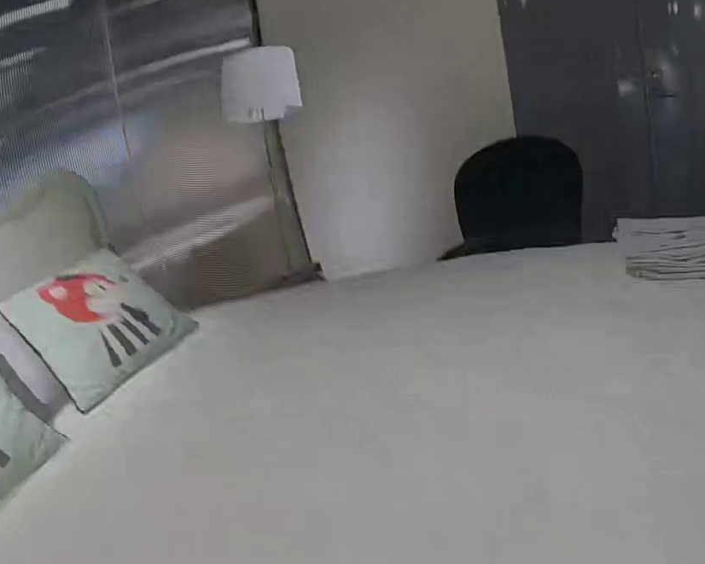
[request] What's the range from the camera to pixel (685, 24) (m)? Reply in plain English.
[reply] 1.99 m or so.
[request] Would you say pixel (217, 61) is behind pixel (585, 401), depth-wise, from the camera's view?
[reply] Yep
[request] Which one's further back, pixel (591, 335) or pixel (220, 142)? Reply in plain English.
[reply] I think pixel (220, 142).
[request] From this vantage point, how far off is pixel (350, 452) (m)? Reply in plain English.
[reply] 0.51 m or so.
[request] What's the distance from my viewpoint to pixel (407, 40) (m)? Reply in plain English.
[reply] Its depth is about 2.56 m.
